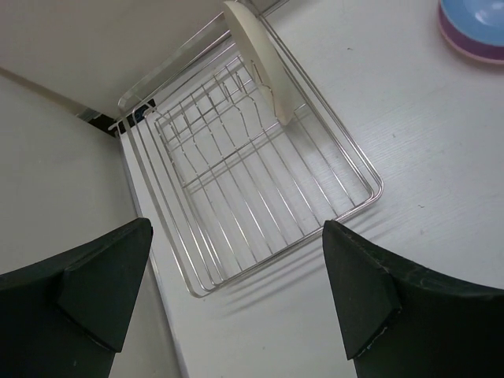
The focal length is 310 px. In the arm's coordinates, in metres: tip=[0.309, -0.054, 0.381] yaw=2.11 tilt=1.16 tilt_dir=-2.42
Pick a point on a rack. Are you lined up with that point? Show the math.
Rack: pixel (246, 187)
Spot straight below the gripper: (332, 255)
Offset right in the image ≈ -0.145 m
Offset up in the image ≈ 0.123 m
Image right, in the arm's axes = (cos(yaw), sin(yaw)) = (cos(2.11), sin(2.11)) = (-0.513, 0.858)
Image up, in the arm's axes = (-sin(yaw), cos(yaw)) = (-0.858, -0.513)
Move = offset right × image right + offset up × image up = -0.145 × (-0.513, 0.858) + 0.123 × (-0.858, -0.513) = (-0.031, -0.188) m
Goal = tip + move = (0.309, -0.054) + (-0.031, -0.188) = (0.278, -0.242) m
Distance to move = √((-0.031)² + (-0.188)²) = 0.191 m
Lined up (within 0.02 m)? 0.191 ≥ 0.02, so no
